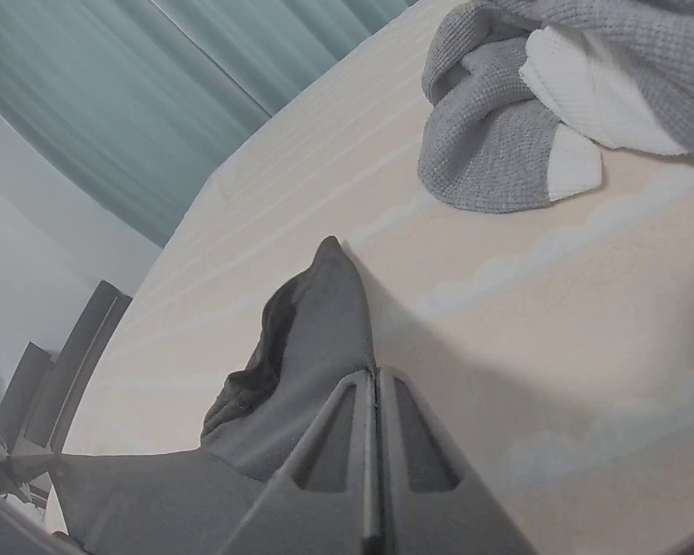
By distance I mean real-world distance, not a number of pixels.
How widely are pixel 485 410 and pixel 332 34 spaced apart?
136.8 cm

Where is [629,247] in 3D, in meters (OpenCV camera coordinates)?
(0.108, -0.006, 0.091)

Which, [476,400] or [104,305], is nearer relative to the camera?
[476,400]

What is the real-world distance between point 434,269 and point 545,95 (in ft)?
0.37

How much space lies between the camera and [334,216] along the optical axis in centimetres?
26.4

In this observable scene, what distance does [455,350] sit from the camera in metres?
0.13

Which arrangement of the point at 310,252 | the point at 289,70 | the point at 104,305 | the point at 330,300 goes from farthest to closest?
the point at 104,305 > the point at 289,70 > the point at 310,252 > the point at 330,300

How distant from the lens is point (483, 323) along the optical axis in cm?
12.6

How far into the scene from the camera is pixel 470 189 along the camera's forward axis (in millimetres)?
157

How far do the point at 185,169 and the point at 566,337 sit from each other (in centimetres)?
200.2

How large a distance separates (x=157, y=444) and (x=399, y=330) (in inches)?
11.30

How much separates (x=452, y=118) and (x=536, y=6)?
0.263 ft

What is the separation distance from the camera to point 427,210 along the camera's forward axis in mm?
184

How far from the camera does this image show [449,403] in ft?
0.39

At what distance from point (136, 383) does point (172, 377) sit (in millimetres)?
162

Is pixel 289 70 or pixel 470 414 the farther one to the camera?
pixel 289 70

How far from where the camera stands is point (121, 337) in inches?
28.69

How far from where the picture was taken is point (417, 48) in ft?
1.26

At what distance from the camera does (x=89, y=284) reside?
1816 mm

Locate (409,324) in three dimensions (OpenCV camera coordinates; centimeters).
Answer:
(3.1, 2.4, 15.2)

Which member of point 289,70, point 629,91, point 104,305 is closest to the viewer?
point 629,91

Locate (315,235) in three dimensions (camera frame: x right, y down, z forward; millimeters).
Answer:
(-28, -36, 269)

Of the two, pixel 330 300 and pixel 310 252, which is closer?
pixel 330 300
